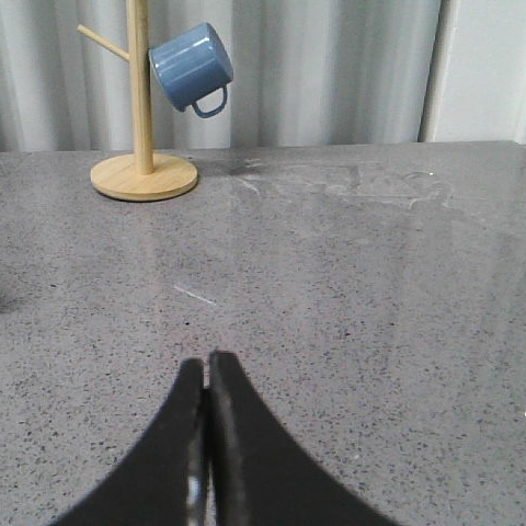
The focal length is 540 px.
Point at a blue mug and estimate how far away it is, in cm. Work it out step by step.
Position in the image: (191, 66)
Edges: (164, 91), (228, 59)
Span in the image = sqrt((228 - 164)^2 + (91 - 59)^2) = 72 px
Physical span ≈ 7.6 cm
Depth = focal length * physical span / span in the image = 540 * 7.6 / 72 = 57.0 cm
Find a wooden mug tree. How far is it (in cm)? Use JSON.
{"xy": [145, 174], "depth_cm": 63.3}
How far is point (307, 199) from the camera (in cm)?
59.4
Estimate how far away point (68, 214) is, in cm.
56.9
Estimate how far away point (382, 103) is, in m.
0.761
